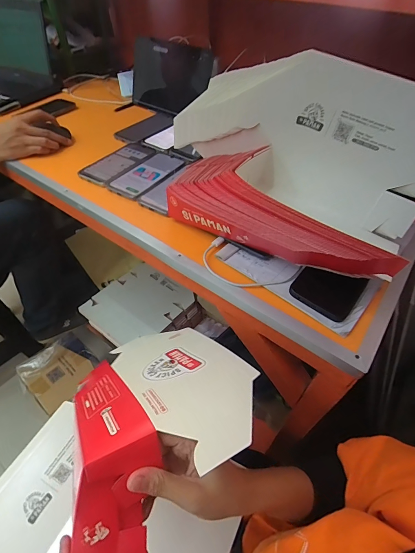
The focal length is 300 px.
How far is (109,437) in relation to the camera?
25.8cm

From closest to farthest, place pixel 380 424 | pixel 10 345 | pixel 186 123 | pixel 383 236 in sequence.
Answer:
pixel 383 236
pixel 186 123
pixel 380 424
pixel 10 345

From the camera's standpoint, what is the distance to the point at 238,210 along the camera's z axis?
40.2 centimetres

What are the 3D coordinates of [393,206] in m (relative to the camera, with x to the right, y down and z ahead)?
(0.268, -0.101, 0.437)

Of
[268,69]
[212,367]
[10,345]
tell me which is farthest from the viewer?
[10,345]

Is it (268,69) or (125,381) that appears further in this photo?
(268,69)

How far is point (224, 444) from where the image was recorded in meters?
0.247

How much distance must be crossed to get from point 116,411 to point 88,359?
2.427 feet

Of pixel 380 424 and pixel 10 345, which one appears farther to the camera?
pixel 10 345

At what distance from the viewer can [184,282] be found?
484 millimetres

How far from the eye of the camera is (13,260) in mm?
884

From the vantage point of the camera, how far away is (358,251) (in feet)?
1.104

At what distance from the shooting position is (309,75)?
0.398 m

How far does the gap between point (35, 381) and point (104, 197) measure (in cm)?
64.7

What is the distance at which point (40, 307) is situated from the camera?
41.33 inches

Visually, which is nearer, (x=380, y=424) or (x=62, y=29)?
(x=380, y=424)

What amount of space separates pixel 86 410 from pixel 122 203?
0.366 meters

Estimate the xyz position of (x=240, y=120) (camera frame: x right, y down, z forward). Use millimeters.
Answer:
(50, -237, 461)

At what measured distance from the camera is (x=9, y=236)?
818 millimetres

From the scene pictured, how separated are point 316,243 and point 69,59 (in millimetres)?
1118

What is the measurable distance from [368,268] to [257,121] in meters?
0.267

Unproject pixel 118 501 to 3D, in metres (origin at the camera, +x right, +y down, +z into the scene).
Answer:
(-0.074, 0.185, 0.249)

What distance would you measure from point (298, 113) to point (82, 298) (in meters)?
0.982
